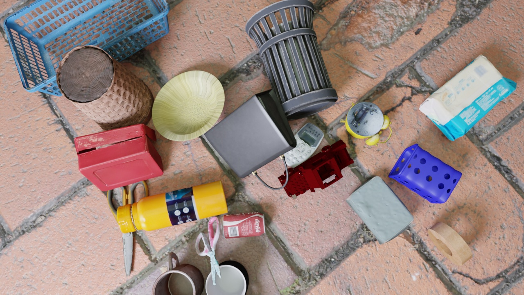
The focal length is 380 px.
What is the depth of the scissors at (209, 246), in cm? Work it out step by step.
Opposite edges: (213, 216), (213, 285)
Physical size parallel to the image plane ≈ 14.5 cm
Apparent size = 285 − 216 = 69 px
Depth = focal length × physical size ÷ apparent size = 380 × 14.5 ÷ 69 = 79.9 cm
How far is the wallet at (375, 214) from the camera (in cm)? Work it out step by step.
Opposite edges: (361, 185), (399, 234)
Physical size parallel to the image plane ≈ 14.0 cm
Apparent size = √((399 − 361)² + (234 − 185)²) = 62 px
Depth = focal length × physical size ÷ apparent size = 380 × 14.0 ÷ 62 = 85.8 cm
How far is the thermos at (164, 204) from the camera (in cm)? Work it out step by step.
Opposite edges: (116, 220), (225, 197)
Physical size parallel to the image plane ≈ 25.0 cm
Apparent size = √((225 − 116)² + (220 − 197)²) = 111 px
Depth = focal length × physical size ÷ apparent size = 380 × 25.0 ÷ 111 = 85.6 cm
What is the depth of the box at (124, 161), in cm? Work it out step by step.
Opposite edges: (78, 168), (158, 152)
Physical size parallel to the image plane ≈ 18.2 cm
Apparent size = √((158 − 78)² + (168 − 152)²) = 82 px
Depth = focal length × physical size ÷ apparent size = 380 × 18.2 ÷ 82 = 84.3 cm
